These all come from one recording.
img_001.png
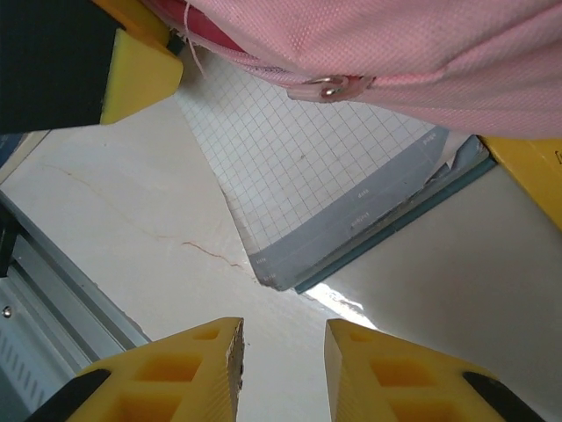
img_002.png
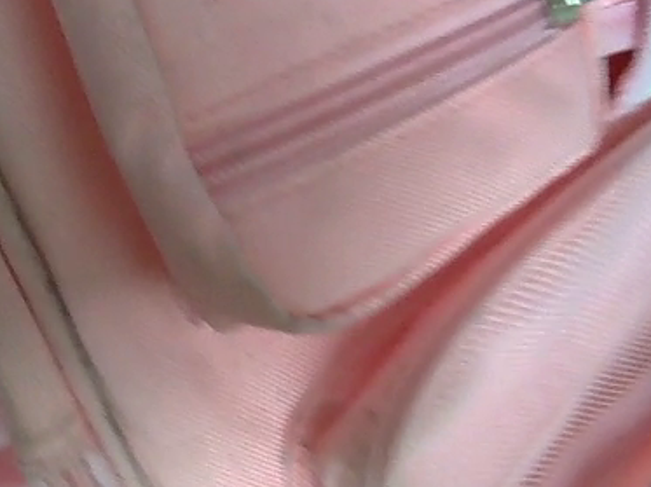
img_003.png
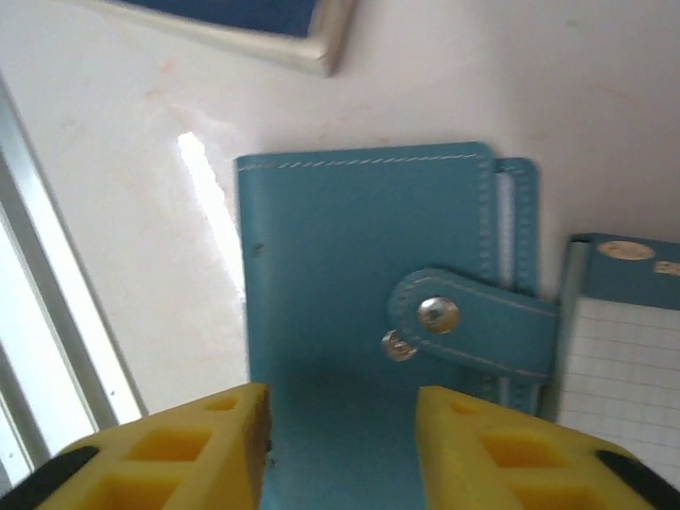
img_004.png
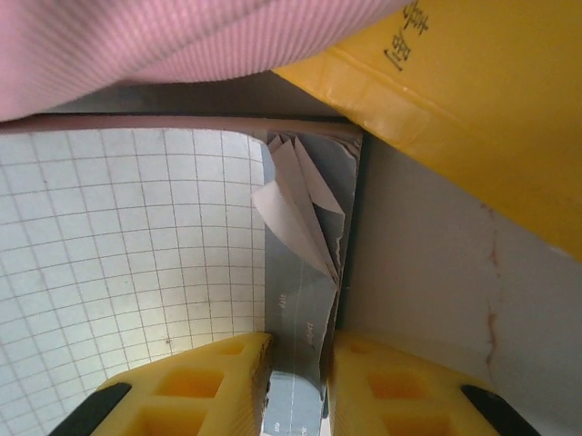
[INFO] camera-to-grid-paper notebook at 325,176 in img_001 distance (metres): 0.14
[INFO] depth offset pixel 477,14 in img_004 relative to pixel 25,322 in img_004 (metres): -0.04
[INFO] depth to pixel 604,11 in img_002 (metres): 0.17
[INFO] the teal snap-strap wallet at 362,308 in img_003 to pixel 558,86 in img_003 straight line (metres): 0.08
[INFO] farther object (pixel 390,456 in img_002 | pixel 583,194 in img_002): pixel 583,194 in img_002
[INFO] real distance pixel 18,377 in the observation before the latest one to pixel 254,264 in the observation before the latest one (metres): 0.10
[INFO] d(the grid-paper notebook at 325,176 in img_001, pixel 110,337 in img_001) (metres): 0.17
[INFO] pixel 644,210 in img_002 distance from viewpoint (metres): 0.19
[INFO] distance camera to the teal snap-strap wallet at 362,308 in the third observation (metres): 0.11
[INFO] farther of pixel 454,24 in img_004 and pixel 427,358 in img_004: pixel 427,358 in img_004
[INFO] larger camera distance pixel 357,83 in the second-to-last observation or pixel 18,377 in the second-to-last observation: pixel 18,377 in the second-to-last observation
